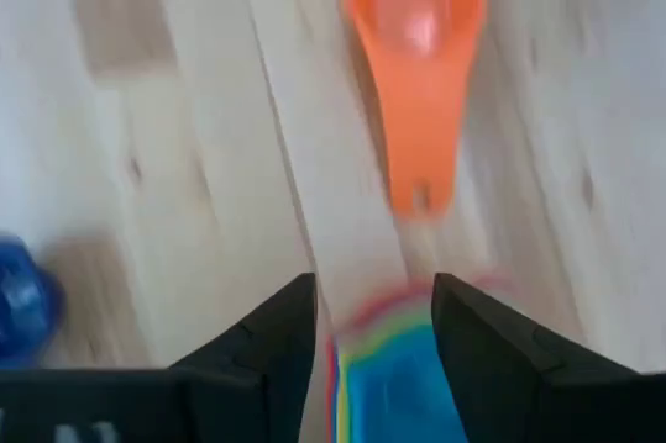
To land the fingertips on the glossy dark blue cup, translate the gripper 17.2 centimetres left, 4.4 centimetres down and 7.0 centimetres forward.
